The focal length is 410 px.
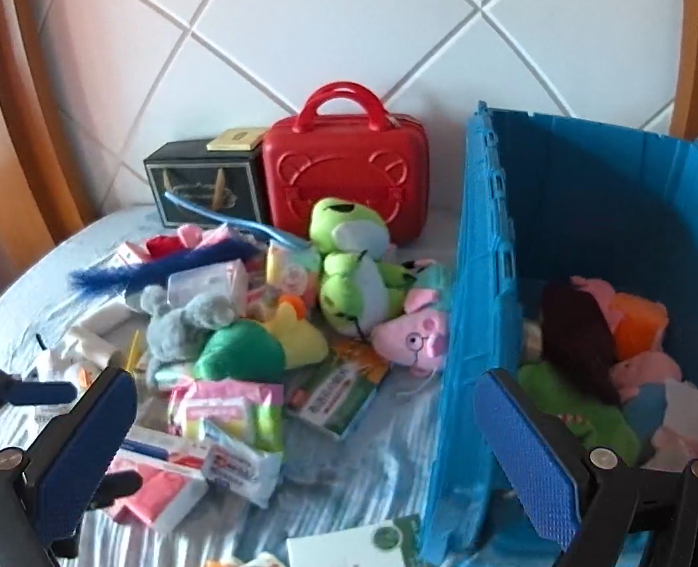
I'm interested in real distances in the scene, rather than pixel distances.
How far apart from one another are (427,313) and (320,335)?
0.496 ft

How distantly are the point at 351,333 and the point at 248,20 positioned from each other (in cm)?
63.7

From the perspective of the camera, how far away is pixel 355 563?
34.4 cm

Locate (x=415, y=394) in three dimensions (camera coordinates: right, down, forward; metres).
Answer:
(0.091, 0.149, 0.538)

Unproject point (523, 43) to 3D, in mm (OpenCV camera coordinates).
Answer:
(349, -446, 639)

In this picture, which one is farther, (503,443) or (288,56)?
(288,56)

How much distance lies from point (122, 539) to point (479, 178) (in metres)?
0.57

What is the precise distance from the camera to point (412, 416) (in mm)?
515

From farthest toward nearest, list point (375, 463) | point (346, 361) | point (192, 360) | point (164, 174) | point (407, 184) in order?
point (164, 174), point (407, 184), point (346, 361), point (192, 360), point (375, 463)

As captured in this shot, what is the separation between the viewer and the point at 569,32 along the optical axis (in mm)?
602

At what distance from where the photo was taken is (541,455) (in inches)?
3.05

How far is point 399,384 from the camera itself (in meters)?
0.55

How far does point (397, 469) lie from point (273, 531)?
0.16m

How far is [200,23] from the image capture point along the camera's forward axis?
69.4 cm

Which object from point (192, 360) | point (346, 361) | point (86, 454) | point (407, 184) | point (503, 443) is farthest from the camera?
point (407, 184)

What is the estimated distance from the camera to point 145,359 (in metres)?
0.56

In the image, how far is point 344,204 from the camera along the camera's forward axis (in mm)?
612

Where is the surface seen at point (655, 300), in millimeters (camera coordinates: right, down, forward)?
(541, 41, 575)

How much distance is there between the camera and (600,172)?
547 mm

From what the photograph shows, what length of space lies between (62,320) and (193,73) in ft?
1.96

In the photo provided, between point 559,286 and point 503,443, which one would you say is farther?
point 559,286

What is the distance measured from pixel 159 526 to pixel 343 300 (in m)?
0.37
